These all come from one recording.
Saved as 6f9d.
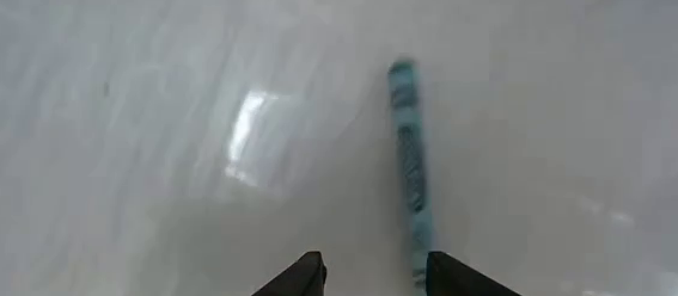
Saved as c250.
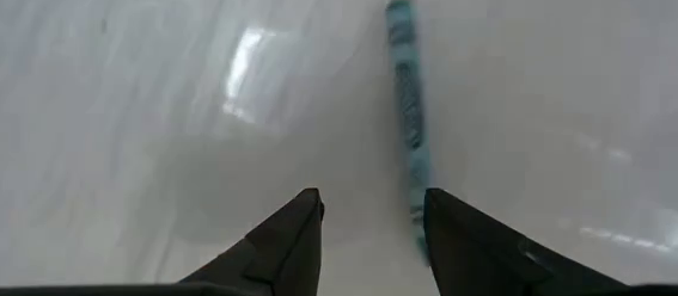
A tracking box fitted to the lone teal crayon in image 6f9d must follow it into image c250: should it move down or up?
up
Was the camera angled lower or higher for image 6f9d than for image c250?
higher
